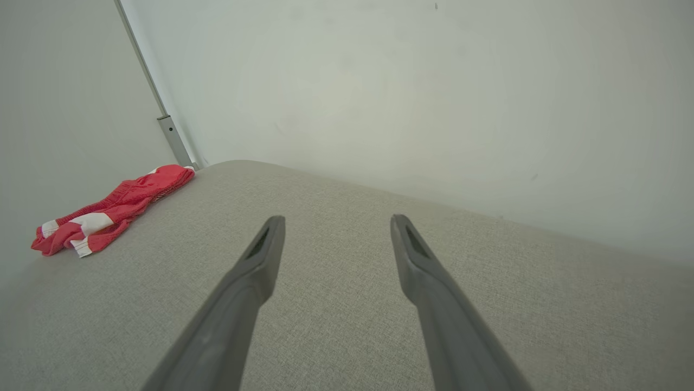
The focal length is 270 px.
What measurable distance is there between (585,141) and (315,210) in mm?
383

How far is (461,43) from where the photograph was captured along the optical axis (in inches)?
14.59

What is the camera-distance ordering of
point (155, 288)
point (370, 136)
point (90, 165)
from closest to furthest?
point (155, 288)
point (370, 136)
point (90, 165)

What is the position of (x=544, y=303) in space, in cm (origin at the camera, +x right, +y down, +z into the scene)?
(16.8, 7.7, 21.9)

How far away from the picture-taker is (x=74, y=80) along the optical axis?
0.67m

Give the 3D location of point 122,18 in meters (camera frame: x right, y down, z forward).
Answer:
(-0.662, -0.572, 0.720)

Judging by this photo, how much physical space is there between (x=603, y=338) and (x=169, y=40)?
1.07 metres

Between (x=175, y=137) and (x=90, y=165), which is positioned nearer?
(x=90, y=165)

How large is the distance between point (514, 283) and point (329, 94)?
1.537 ft

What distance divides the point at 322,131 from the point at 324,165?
0.284 feet

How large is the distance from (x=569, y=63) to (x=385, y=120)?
0.28m

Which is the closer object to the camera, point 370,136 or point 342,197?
point 342,197

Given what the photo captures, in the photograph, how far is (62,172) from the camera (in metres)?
0.70

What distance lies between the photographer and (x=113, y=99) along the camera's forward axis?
0.76 metres

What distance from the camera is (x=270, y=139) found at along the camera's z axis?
0.71 metres

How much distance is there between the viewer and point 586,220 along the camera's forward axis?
393mm

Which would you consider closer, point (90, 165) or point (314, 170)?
point (314, 170)

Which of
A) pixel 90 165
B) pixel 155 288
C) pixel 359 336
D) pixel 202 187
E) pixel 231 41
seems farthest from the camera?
pixel 90 165

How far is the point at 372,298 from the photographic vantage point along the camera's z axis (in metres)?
0.24

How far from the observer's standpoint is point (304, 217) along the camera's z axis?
351mm

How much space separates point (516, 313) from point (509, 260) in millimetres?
67

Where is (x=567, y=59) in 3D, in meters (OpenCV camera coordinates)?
(0.276, -0.194, 0.316)

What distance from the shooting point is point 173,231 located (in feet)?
1.18
